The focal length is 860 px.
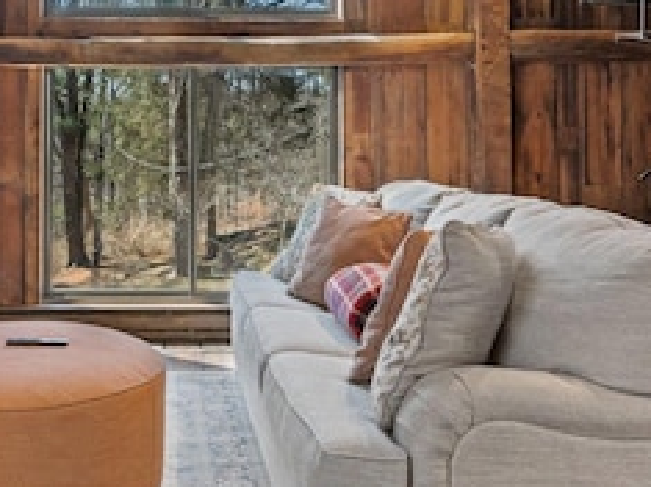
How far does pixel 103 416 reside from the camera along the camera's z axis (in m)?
2.33

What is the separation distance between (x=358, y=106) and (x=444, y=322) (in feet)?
10.2

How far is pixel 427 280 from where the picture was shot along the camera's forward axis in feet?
6.83

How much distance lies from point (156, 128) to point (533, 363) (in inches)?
129

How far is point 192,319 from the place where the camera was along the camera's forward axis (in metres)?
4.92

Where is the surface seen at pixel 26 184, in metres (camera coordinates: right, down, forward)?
(-1.72, -0.34, 4.72)

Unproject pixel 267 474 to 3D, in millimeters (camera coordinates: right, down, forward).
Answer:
(-206, 735, 2883)

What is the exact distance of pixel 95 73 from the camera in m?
4.77

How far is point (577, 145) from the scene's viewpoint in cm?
521

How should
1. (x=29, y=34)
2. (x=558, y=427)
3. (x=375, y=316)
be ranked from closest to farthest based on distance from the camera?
(x=558, y=427) → (x=375, y=316) → (x=29, y=34)

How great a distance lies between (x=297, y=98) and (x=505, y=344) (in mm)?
3105

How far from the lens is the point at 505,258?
2117 millimetres

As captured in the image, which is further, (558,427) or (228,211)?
(228,211)

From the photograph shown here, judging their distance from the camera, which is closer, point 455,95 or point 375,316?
point 375,316

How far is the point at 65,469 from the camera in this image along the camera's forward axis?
2271 mm

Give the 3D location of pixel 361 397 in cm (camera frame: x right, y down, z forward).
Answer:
(8, 38, 229)

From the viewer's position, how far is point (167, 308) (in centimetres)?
490

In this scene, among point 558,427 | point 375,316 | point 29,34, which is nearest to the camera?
point 558,427

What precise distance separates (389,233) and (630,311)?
1525 millimetres

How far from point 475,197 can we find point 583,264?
45.7 inches

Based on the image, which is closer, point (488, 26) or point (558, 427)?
point (558, 427)

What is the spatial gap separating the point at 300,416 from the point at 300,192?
3065 millimetres

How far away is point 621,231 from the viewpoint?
2231 mm
